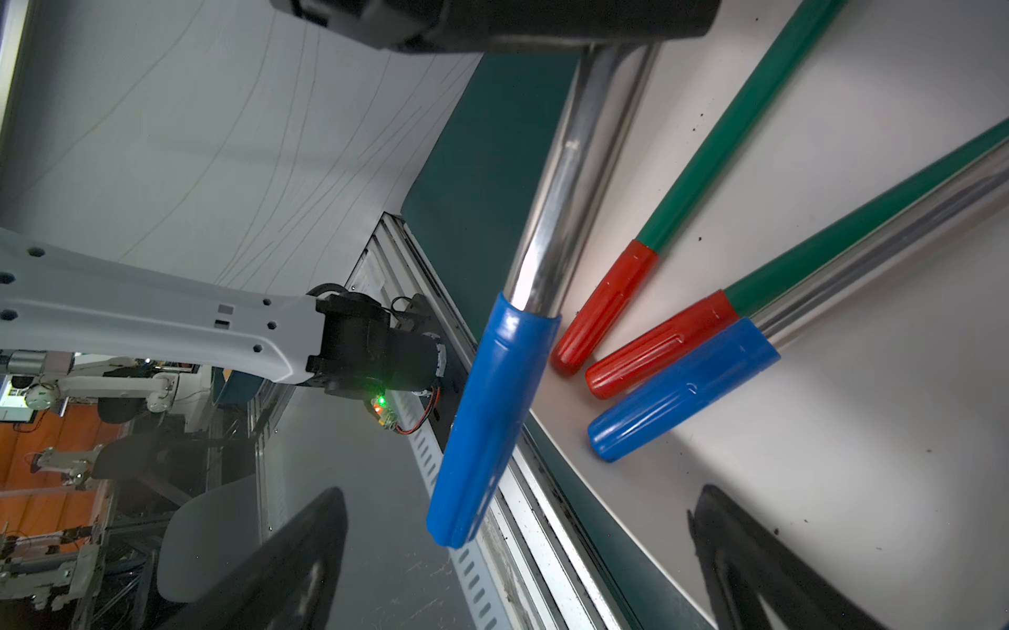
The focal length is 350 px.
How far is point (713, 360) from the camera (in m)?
0.190
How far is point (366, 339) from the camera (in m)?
0.303
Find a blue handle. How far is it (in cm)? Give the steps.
Pixel: (737, 355)
Edges: (593, 448), (763, 337)
Apparent size = √((763 − 593)² + (448 − 337)²) = 203 px
Physical size ≈ 11.0 cm
Depth = focal length × physical size ÷ apparent size = 350 × 11.0 ÷ 203 = 19.0 cm
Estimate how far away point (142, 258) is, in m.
0.463
